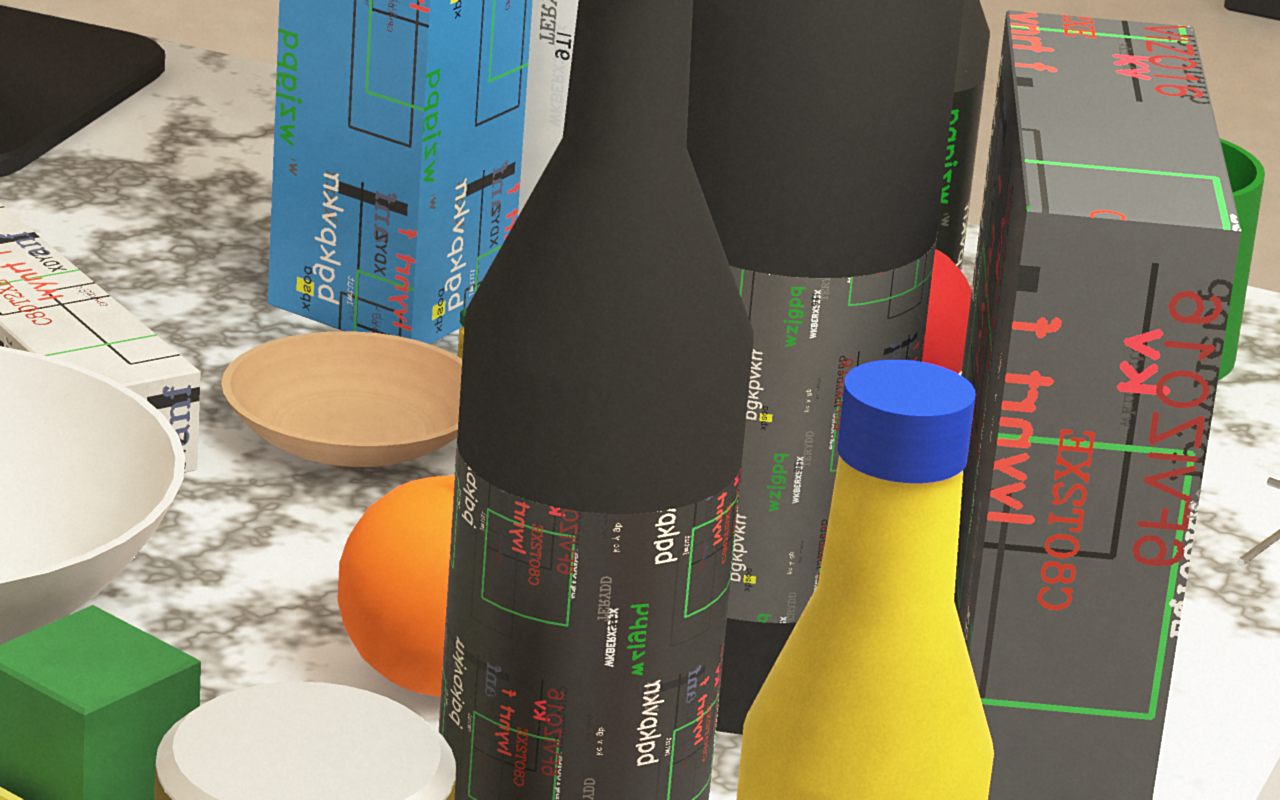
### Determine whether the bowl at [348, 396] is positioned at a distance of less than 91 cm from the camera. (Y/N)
N.

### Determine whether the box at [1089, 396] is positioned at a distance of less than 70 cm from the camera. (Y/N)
N.

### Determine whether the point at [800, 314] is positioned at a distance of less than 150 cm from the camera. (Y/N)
Y.

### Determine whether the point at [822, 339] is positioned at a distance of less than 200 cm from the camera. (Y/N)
Y.

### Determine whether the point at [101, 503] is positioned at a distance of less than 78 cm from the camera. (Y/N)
N.

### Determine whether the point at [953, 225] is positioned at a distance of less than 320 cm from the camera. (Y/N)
Y.

